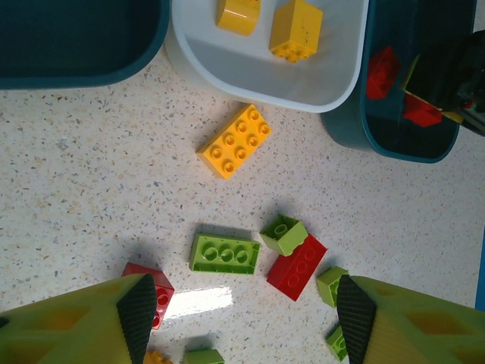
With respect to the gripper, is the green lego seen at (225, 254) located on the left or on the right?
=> left
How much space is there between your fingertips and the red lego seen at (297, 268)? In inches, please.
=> 8.5 inches
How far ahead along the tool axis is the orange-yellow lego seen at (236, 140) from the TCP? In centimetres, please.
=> 17.3 centimetres
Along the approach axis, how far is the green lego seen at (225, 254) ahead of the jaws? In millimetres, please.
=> 144 millimetres
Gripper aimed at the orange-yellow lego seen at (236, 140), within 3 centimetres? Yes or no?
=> yes
